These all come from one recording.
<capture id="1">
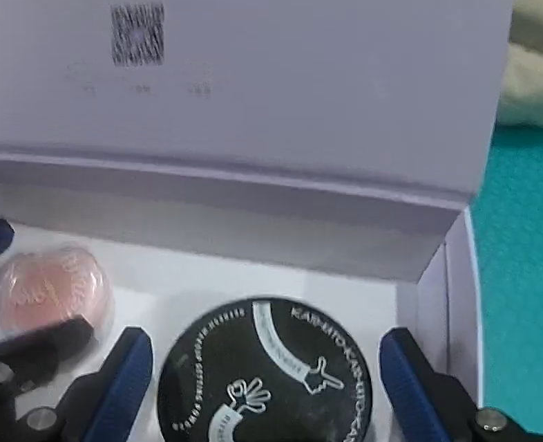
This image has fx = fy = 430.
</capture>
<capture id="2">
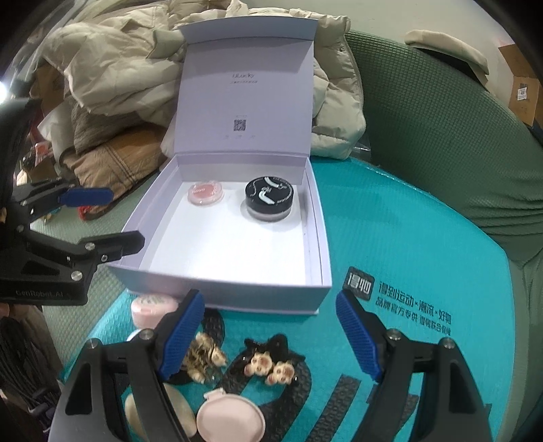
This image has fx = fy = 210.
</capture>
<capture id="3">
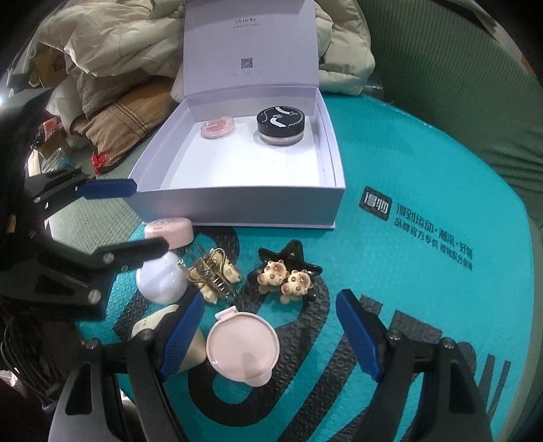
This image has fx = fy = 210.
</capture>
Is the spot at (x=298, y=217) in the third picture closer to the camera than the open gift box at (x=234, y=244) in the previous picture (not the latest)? yes
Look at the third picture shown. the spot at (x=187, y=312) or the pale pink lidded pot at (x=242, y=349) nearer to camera the spot at (x=187, y=312)
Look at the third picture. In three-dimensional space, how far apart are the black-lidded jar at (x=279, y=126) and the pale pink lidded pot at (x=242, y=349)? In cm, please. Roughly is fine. 25 centimeters
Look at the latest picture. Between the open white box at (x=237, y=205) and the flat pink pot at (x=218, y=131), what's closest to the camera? the open white box
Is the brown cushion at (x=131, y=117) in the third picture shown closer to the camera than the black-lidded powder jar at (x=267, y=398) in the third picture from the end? no
